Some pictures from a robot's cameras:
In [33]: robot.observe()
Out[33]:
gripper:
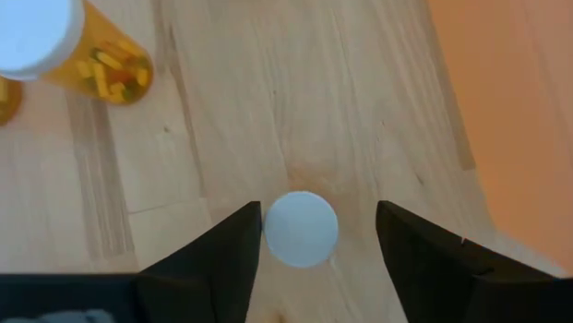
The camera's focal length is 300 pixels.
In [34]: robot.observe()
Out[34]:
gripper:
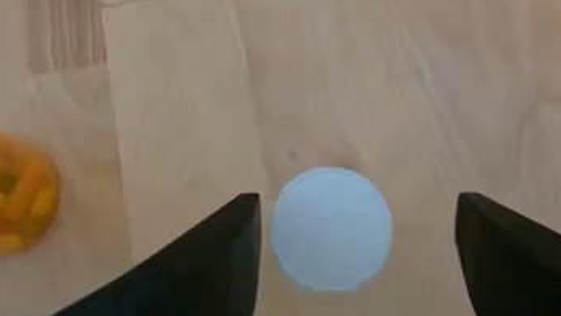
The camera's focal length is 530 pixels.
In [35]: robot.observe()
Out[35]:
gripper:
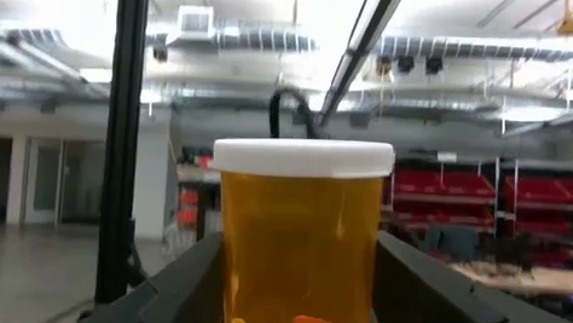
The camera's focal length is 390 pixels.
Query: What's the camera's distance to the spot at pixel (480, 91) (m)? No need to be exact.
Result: 4.74 m
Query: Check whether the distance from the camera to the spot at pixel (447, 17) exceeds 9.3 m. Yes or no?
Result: no
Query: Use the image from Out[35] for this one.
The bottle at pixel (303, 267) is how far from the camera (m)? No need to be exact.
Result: 0.09 m
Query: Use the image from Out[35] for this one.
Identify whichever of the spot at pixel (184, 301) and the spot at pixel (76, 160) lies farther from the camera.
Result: the spot at pixel (76, 160)
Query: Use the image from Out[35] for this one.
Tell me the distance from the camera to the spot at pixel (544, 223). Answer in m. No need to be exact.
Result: 3.87 m
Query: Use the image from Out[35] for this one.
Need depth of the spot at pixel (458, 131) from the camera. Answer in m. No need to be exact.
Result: 5.01 m
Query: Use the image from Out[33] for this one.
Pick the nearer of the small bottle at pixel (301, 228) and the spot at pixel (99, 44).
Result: the small bottle at pixel (301, 228)
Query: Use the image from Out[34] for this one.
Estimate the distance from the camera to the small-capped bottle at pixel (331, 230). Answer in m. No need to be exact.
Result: 0.11 m
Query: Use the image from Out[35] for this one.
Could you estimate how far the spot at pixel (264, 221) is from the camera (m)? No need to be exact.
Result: 0.09 m
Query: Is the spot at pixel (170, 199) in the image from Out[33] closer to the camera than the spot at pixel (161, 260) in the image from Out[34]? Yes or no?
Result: no
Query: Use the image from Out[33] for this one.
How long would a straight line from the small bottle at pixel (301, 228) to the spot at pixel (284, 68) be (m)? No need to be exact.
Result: 0.10 m
